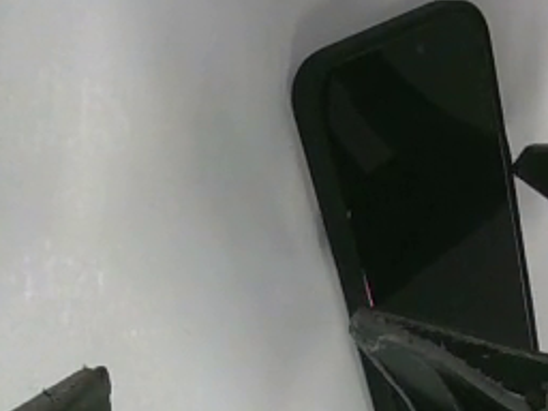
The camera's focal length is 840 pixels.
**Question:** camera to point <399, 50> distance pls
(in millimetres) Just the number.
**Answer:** 259

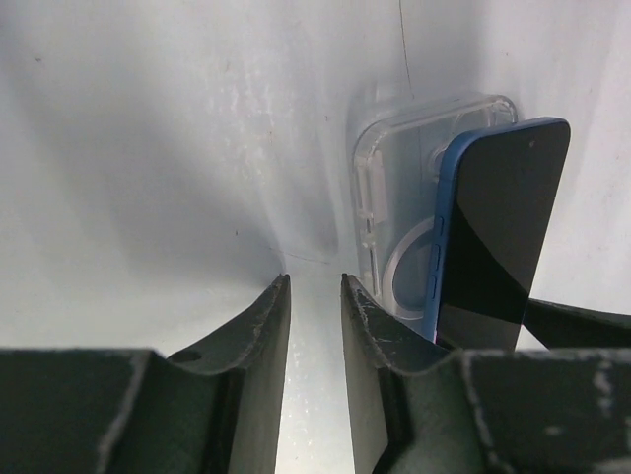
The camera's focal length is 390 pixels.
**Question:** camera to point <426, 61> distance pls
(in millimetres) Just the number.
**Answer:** 144

